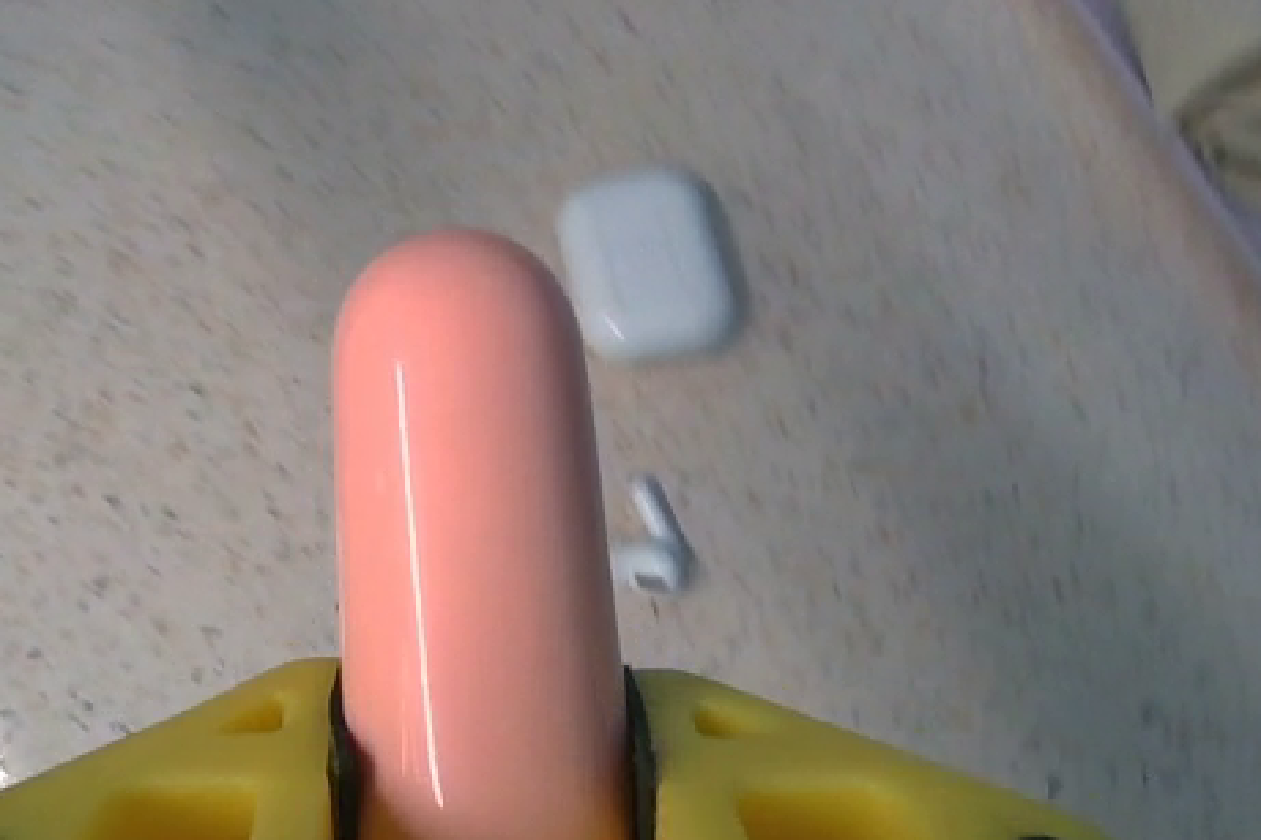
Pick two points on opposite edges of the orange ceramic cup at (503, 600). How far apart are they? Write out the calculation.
True size ≈ 2.0 cm
Edge pixels: (342, 608), (610, 596)
Apparent size = √((610 − 342)² + (608 − 596)²) = 268 px
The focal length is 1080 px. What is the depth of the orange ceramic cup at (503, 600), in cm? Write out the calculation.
Depth = focal length × true size ÷ apparent size = 1080 × 2.0 ÷ 268 = 8.1 cm
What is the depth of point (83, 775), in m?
0.070
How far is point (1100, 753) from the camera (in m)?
0.263
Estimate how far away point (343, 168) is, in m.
0.346
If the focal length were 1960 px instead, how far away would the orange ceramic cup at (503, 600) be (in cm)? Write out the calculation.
Depth = focal length × true size ÷ apparent size = 1960 × 2.0 ÷ 268 = 14.6 cm
